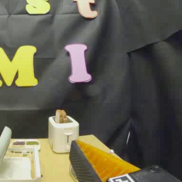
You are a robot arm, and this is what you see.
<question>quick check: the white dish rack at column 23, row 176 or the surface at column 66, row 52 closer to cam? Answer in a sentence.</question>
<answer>Measured from the camera, the closer of the white dish rack at column 23, row 176 and the surface at column 66, row 52 is the white dish rack at column 23, row 176.</answer>
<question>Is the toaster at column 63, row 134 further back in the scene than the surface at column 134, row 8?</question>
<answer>no</answer>
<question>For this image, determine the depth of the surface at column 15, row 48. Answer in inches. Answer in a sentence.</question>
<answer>The surface at column 15, row 48 sits 35.7 in from the camera.</answer>
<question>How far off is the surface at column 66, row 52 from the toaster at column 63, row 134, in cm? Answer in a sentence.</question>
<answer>As the crow flies, the toaster at column 63, row 134 to the surface at column 66, row 52 is 65.5 cm.</answer>
